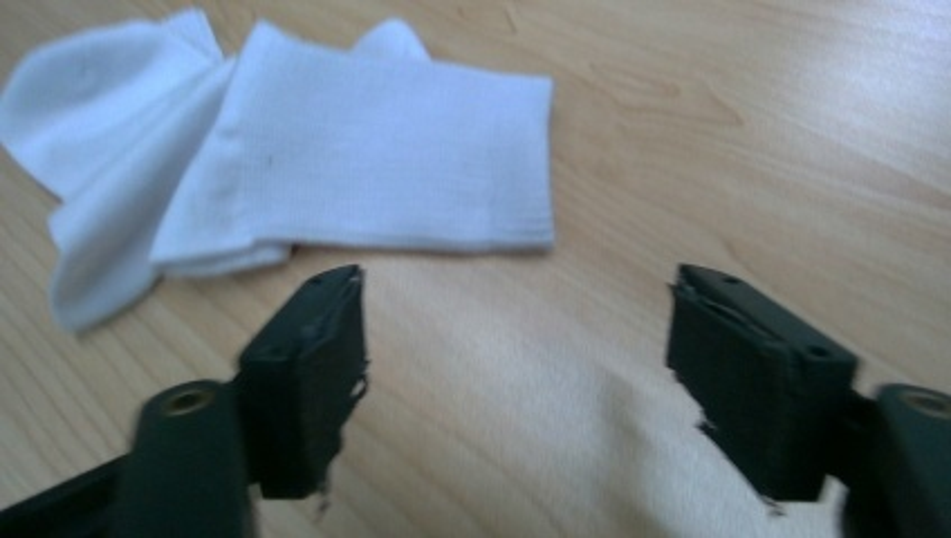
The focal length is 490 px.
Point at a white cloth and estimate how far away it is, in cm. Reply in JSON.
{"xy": [211, 162], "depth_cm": 15.6}
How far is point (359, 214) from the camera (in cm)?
16.5
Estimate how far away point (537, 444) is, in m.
0.135
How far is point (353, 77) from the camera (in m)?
0.171
